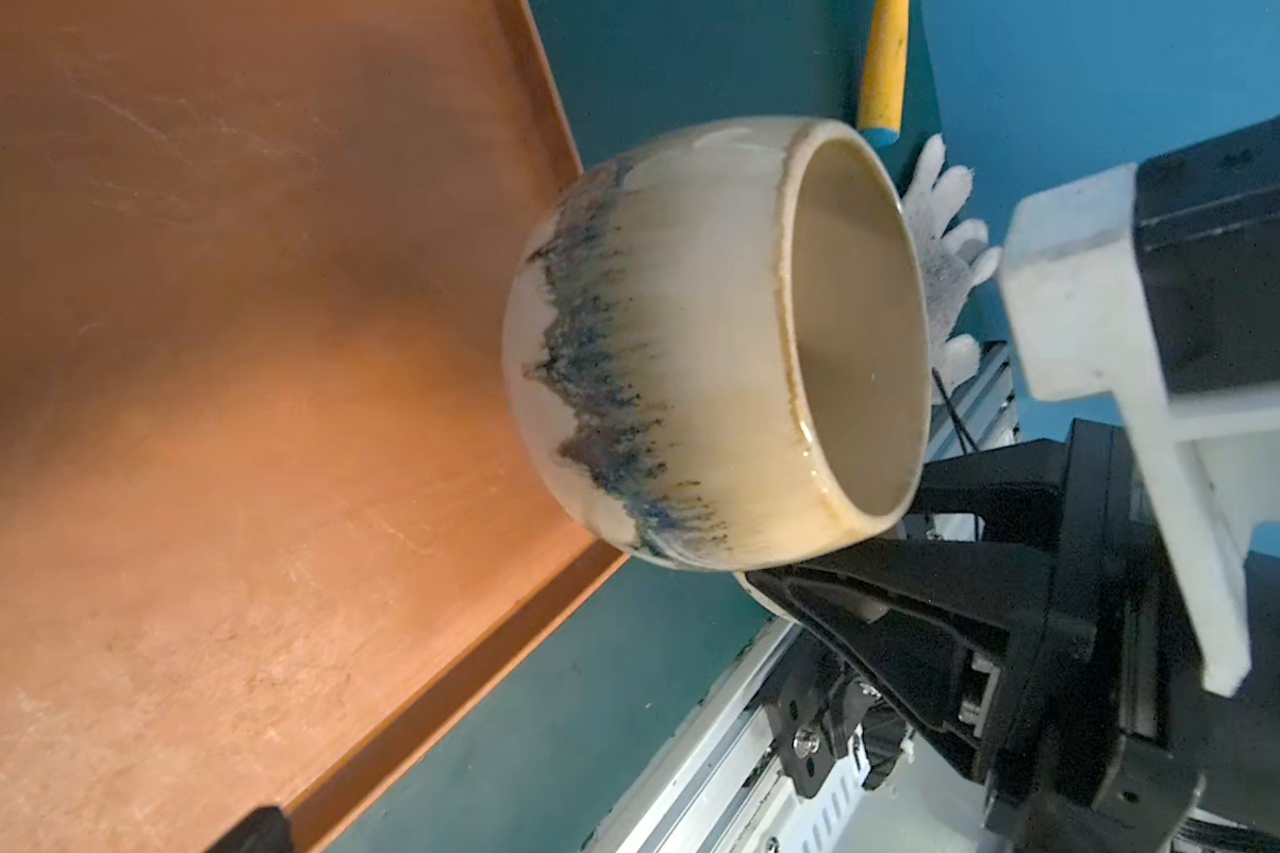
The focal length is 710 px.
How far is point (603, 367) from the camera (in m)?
0.137
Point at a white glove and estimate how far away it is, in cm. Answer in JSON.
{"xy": [954, 258], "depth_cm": 50.4}
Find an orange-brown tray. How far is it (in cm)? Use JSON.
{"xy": [110, 152], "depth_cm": 16.2}
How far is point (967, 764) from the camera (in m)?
0.188
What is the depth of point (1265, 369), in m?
0.108
